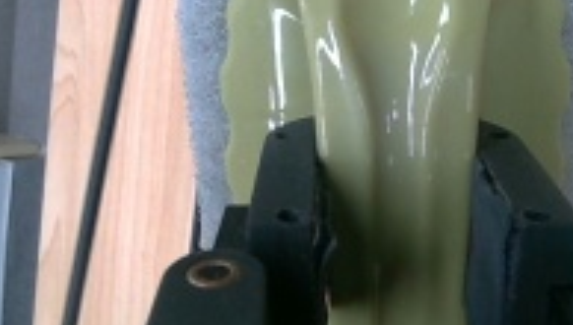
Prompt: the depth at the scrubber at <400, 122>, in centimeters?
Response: Its depth is about 8.7cm.

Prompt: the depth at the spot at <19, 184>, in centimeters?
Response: Its depth is about 128.2cm.

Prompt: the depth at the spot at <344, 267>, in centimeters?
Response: Its depth is about 9.2cm.

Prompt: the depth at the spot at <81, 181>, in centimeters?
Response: Its depth is about 35.8cm.

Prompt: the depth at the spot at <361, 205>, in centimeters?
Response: Its depth is about 9.0cm.

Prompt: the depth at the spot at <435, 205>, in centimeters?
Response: Its depth is about 8.8cm.

